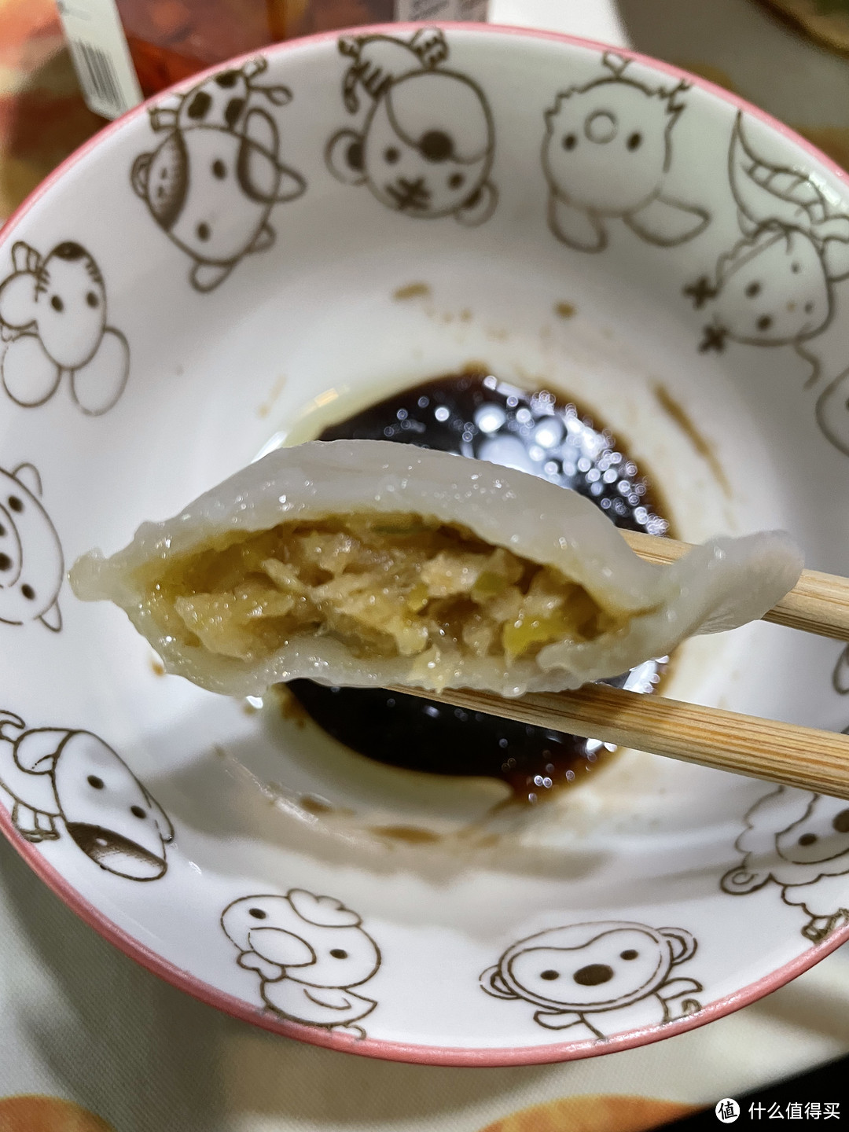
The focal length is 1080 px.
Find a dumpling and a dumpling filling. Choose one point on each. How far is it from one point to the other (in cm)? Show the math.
Dumpling: pixel (416, 576), depth ≈ 11.0 cm
Dumpling filling: pixel (370, 592), depth ≈ 10.9 cm
Gap across the image ≈ 0.5 cm
Depth gap = 11.0 - 10.9 = 0.1 cm
Distance = √(gap across the image² + depth gap²) = √(0.5² + 0.1²) = 0.5 cm
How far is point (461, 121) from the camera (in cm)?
15.5
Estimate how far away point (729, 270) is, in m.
0.16
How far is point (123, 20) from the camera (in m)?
0.16
